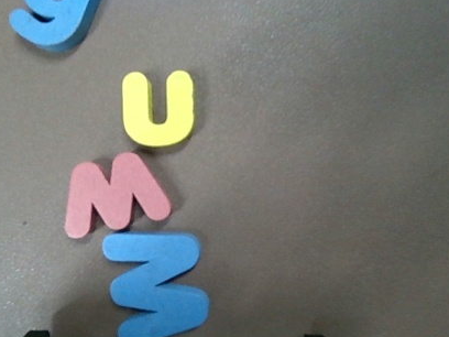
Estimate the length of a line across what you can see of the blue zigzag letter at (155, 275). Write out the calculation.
Actual size ≈ 3.4 cm
Edges: (148, 233), (166, 336)
Size in the image = √((166 − 148)² + (336 − 233)²) = 105 px
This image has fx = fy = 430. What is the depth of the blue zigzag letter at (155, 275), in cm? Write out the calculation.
Depth = focal length × actual size / size in the image = 430 × 3.4 / 105 = 13.9 cm
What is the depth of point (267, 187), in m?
0.144
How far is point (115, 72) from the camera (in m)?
0.145
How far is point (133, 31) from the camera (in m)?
0.144
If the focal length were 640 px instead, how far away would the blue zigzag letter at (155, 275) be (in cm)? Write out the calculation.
Depth = focal length × actual size / size in the image = 640 × 3.4 / 105 = 20.7 cm
